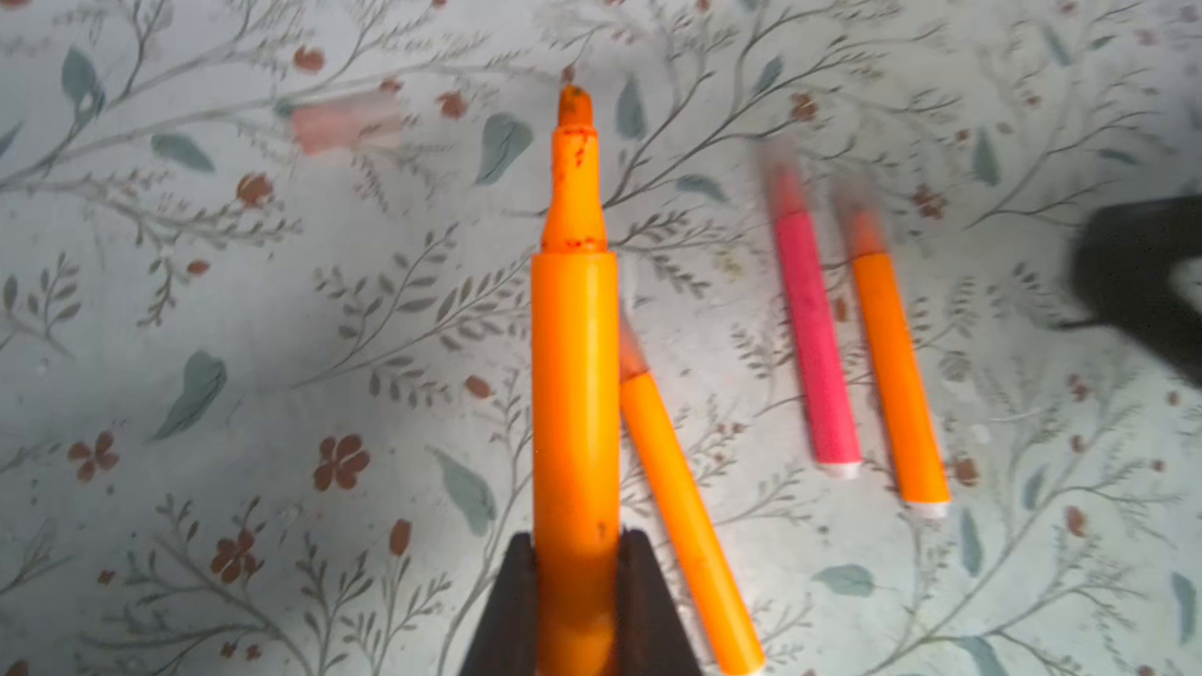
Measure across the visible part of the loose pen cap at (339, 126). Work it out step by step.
Physical size ≈ 3.8 cm
Edge pixels: (294, 138), (400, 112)
Size in the image = √((400 − 294)² + (138 − 112)²) = 109 px
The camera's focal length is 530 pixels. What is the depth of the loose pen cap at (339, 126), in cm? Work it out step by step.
Distance = focal length × physical size ÷ size in the image = 530 × 3.8 ÷ 109 = 18.5 cm
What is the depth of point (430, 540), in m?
0.168
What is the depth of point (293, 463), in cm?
16.5
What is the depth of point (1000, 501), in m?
0.221
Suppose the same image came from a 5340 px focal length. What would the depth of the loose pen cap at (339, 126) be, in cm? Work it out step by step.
Distance = focal length × physical size ÷ size in the image = 5340 × 3.8 ÷ 109 = 186.2 cm
